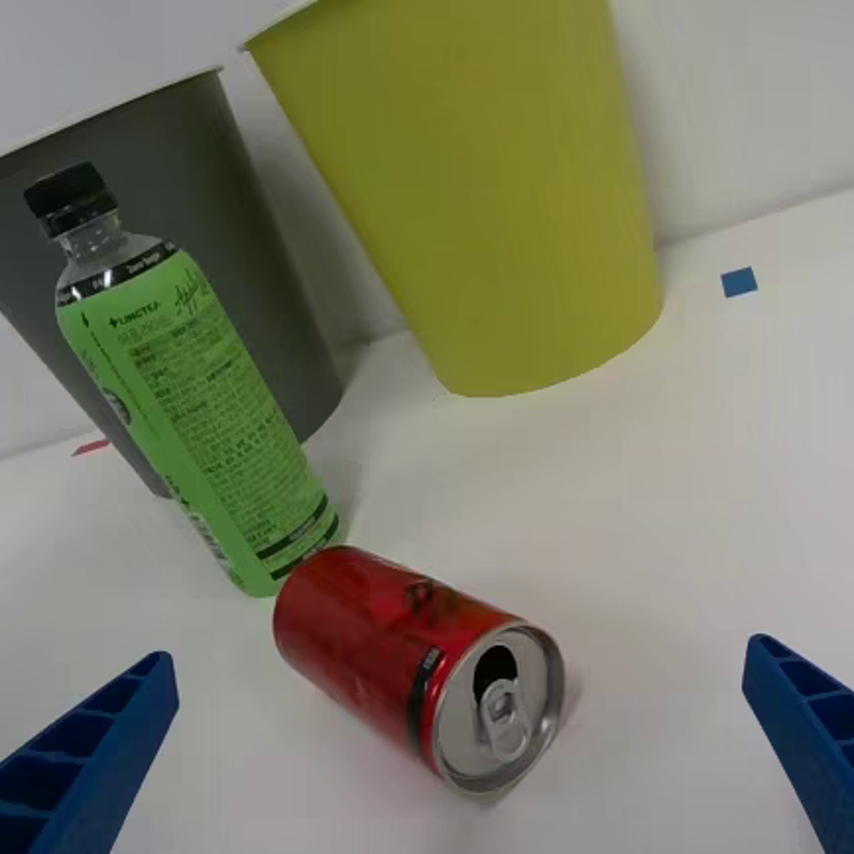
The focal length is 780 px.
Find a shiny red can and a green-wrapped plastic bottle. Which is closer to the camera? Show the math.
Shiny red can: pixel (412, 666), depth ≈ 22.5 cm
Green-wrapped plastic bottle: pixel (183, 386), depth ≈ 32.6 cm
Depths: 22.5 < 32.6
Answer: shiny red can
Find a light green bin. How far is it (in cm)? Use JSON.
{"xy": [487, 144], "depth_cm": 38.1}
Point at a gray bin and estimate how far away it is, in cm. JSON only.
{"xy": [252, 244], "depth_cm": 48.5}
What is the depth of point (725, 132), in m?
0.531
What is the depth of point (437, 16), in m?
0.345
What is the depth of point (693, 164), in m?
0.545
